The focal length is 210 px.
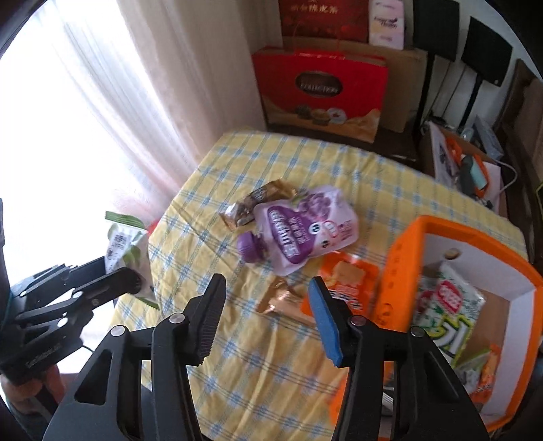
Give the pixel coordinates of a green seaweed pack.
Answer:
(444, 315)

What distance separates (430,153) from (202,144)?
1.809 ft

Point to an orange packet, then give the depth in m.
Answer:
(345, 288), 0.167 m

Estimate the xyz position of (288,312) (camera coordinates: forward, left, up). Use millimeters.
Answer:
(176, -21, -78)

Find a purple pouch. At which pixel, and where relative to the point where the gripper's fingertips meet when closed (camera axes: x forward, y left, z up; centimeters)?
[298,227], offset (7.8, -3.1, 3.4)

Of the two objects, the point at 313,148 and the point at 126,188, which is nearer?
the point at 313,148

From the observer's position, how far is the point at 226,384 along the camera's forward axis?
0.159m

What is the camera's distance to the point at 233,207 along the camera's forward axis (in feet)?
0.775

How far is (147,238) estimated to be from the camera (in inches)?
4.94

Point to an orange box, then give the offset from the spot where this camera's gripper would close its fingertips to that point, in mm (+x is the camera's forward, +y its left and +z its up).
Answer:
(400,271), offset (7, -103, 1)

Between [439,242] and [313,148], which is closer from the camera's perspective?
[439,242]

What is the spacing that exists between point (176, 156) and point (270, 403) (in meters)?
0.397

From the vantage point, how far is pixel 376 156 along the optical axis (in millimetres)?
250

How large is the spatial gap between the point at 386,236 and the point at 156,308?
23.7cm

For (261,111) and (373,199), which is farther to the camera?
(261,111)

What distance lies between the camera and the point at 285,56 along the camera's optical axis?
1.206 ft

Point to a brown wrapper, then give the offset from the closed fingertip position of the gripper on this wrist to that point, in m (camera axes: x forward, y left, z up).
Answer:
(257,199), offset (0.097, 0.010, 0.064)

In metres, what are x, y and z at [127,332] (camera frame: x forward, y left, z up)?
(0.062, 0.055, -0.043)

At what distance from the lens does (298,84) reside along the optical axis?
43.0 cm

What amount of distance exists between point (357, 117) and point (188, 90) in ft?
1.353

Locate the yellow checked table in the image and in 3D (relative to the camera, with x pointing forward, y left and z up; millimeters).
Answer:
(272, 373), at (160, -6, -138)

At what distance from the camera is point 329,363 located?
0.514ft

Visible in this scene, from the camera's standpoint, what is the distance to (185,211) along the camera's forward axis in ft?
0.885
